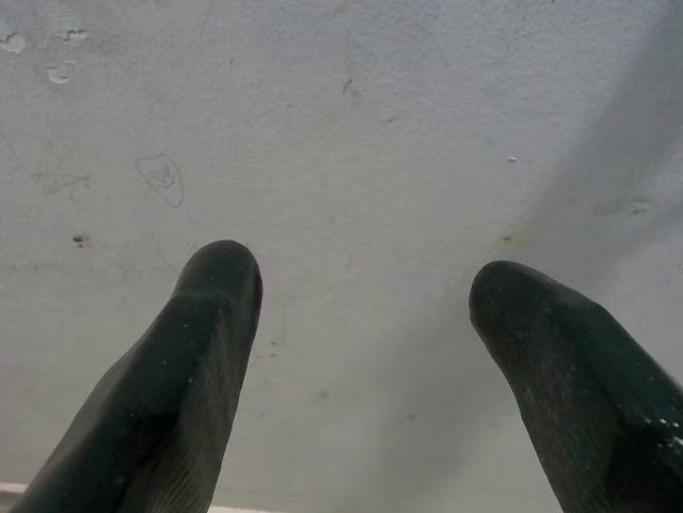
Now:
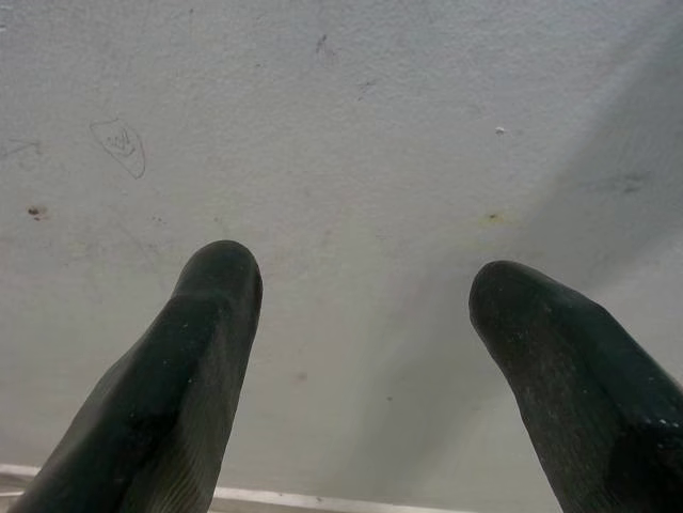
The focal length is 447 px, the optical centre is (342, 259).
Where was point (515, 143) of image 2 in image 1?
[527, 171]
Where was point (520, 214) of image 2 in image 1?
[533, 236]
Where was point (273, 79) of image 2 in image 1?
[303, 117]
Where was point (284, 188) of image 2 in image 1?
[311, 215]
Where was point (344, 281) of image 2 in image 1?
[366, 301]
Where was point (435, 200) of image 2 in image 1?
[453, 224]
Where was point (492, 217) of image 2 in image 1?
[506, 239]
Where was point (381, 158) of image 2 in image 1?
[402, 187]
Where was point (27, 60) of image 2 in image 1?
[83, 105]
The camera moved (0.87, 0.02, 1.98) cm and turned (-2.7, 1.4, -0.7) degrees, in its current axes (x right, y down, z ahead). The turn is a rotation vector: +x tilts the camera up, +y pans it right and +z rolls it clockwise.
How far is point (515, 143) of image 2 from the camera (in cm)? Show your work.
Match in image 1: (527, 171)
Lens distortion: small
Corrected for the turn = (527, 171) rotated by (2.7, -1.4, 0.7) degrees = (517, 152)
Parallax in y = 152 - 143 = 9 px, too small to triangulate
Depth ≈ 25.2 cm
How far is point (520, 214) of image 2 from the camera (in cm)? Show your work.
Match in image 1: (533, 236)
Lens distortion: small
Corrected for the turn = (533, 236) rotated by (2.7, -1.4, 0.7) degrees = (521, 217)
Parallax in y = 217 - 214 = 3 px, too small to triangulate
Depth ≈ 28.4 cm
